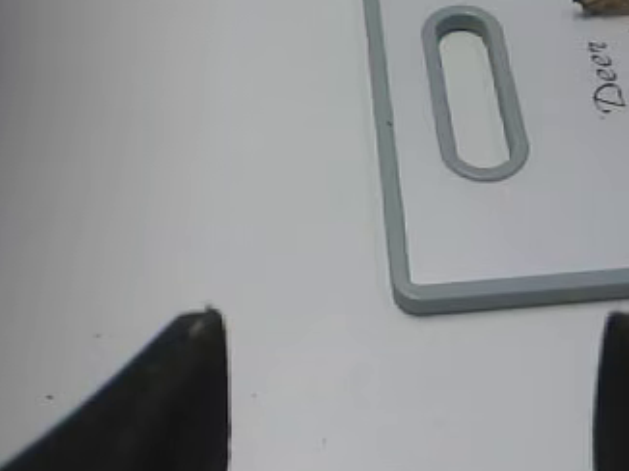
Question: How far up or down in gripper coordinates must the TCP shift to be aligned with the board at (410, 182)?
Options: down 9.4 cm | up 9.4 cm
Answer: down 9.4 cm

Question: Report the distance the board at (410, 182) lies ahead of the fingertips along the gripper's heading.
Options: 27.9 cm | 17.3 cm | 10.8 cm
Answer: 27.9 cm

